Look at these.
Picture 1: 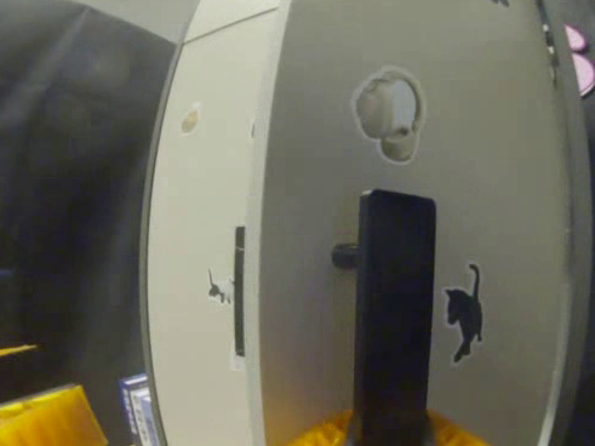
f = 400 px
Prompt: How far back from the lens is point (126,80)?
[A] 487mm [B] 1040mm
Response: B

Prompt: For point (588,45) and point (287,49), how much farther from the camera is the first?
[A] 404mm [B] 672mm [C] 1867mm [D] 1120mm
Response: A

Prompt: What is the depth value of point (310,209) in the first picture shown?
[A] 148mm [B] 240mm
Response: A

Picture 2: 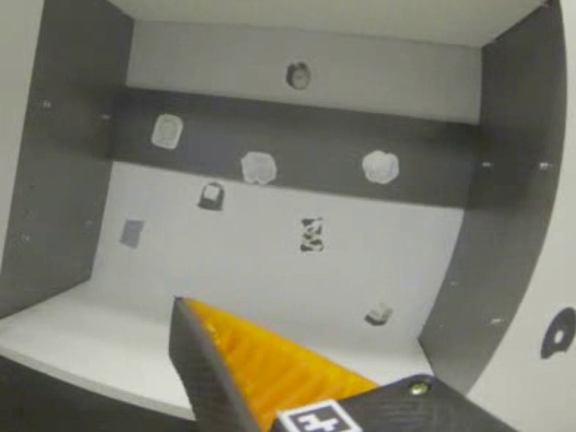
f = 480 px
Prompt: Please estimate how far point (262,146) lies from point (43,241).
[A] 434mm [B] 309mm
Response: B

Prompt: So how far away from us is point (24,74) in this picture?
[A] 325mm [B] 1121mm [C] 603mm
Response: A

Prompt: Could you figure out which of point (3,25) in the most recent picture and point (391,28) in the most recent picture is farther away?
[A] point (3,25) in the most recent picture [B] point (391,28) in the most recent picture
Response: B

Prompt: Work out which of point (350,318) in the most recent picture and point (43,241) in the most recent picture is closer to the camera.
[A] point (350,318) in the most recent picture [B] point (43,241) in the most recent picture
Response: B

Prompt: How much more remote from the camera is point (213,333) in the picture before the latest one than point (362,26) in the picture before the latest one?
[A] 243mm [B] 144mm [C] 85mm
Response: A

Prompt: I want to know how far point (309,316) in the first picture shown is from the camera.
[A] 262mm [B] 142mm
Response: B

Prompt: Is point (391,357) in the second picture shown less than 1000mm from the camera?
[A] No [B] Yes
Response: B

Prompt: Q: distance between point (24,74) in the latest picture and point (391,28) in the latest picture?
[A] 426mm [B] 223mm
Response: A

